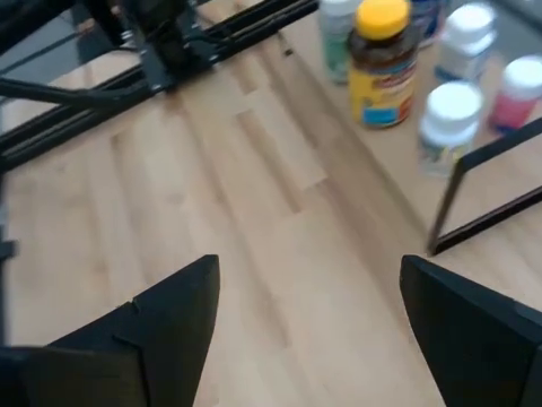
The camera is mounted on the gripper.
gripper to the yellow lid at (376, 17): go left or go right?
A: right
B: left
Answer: A
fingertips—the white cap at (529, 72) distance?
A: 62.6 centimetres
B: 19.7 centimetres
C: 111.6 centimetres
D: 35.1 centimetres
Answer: D
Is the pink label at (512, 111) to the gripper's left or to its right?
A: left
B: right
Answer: B
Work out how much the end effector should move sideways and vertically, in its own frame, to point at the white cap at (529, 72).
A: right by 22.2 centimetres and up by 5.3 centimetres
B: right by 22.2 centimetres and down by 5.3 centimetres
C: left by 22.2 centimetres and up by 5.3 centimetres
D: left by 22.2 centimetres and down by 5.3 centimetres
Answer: A
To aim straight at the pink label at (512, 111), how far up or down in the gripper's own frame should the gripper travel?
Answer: up by 1.7 centimetres
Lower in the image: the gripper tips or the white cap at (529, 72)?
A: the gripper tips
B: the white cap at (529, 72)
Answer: A
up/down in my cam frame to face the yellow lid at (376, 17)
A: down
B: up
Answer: B
